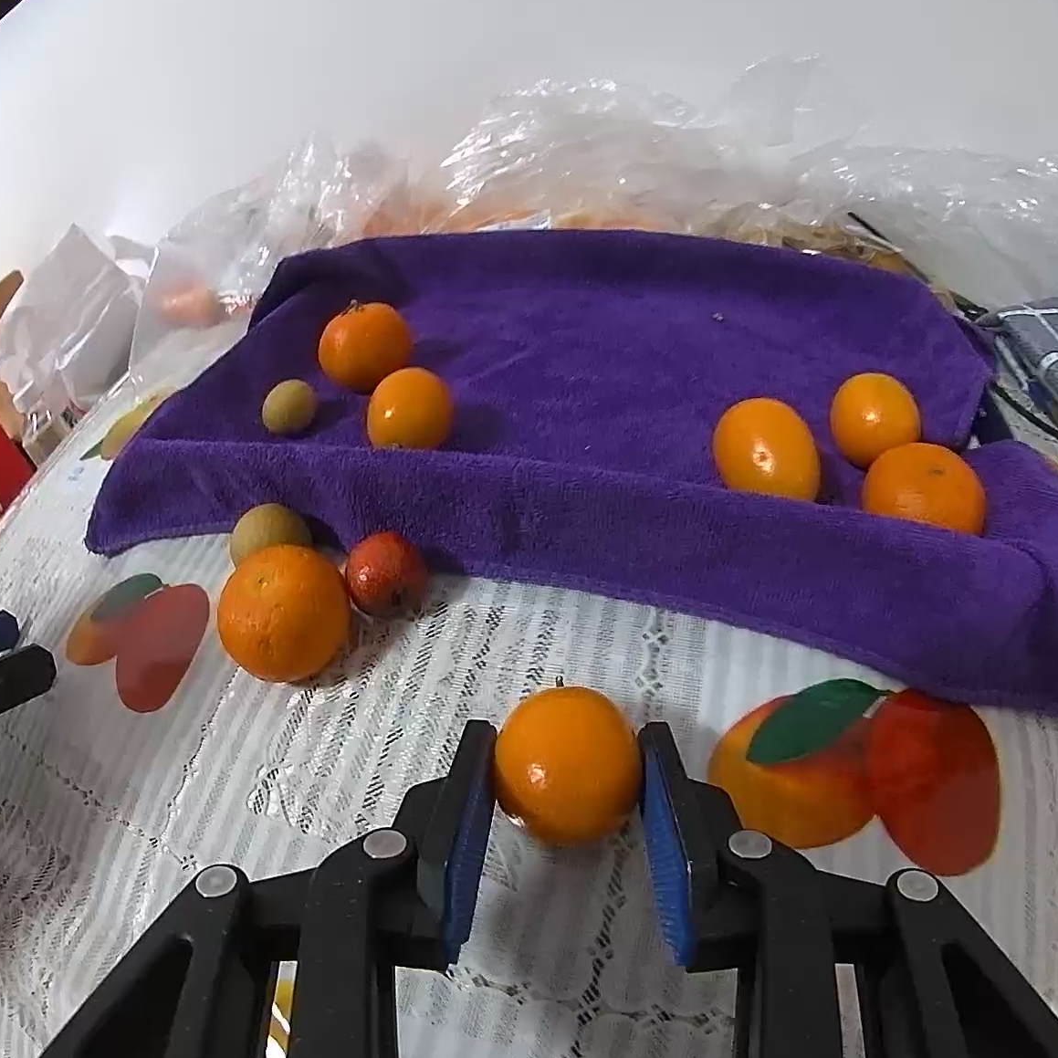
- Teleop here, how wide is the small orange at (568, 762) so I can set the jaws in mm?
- 27 millimetres.
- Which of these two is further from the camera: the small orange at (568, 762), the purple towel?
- The purple towel.
